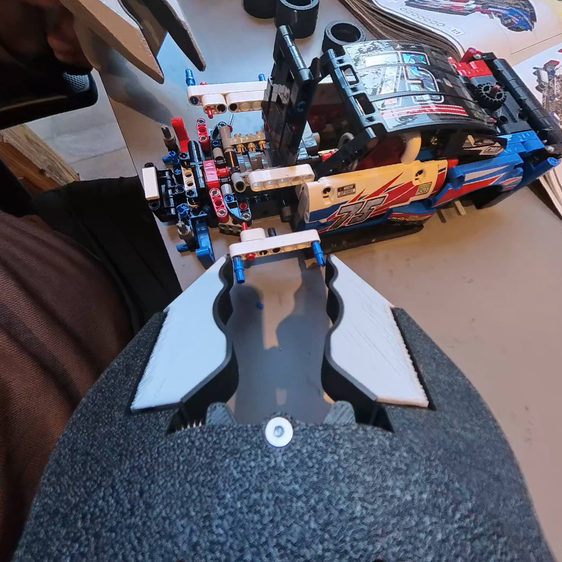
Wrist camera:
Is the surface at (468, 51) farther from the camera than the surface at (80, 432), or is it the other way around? the surface at (468, 51)
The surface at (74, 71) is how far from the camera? 226 millimeters
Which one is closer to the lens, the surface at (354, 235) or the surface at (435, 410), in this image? the surface at (435, 410)
